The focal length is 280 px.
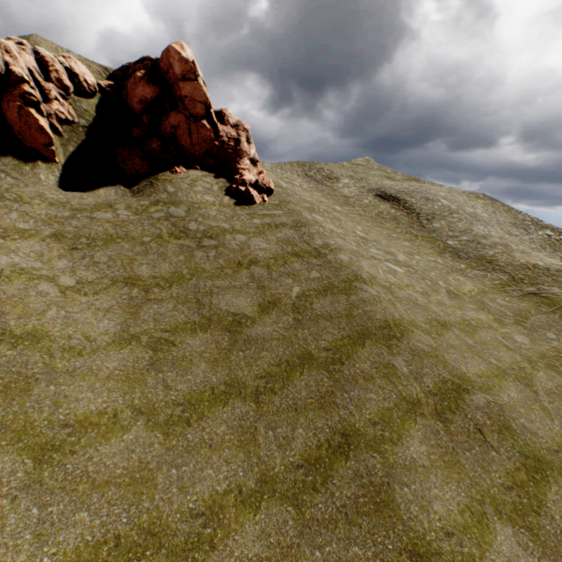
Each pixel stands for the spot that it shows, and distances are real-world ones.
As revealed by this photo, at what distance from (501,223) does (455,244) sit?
18.0m

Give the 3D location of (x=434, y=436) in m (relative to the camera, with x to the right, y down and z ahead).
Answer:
(5.31, 5.40, 9.74)

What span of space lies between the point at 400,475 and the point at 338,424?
2.21 m

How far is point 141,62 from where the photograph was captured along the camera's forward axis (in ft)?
69.7

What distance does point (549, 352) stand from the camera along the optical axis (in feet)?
51.8

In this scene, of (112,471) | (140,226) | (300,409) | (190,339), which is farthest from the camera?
(140,226)

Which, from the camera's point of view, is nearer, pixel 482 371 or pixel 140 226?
pixel 482 371

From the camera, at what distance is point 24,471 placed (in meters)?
6.94

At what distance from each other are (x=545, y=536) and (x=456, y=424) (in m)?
3.25

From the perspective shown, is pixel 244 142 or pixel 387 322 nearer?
pixel 387 322

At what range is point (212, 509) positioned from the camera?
749 centimetres

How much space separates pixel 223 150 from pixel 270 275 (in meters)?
13.8

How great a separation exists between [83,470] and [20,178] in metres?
16.2

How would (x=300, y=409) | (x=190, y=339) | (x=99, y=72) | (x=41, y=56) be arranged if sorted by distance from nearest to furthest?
(x=300, y=409), (x=190, y=339), (x=41, y=56), (x=99, y=72)

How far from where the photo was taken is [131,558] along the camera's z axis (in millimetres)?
6473

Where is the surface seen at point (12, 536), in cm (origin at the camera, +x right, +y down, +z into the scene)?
(-581, 552, 609)

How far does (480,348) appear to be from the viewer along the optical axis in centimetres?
1446

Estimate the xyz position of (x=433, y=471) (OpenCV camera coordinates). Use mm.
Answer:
(4795, 6011, 8844)

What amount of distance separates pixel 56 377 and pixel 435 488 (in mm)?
12128

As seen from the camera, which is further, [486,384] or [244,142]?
[244,142]

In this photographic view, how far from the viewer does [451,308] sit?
1716cm

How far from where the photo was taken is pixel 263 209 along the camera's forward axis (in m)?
19.9

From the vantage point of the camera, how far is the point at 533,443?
33.5 ft
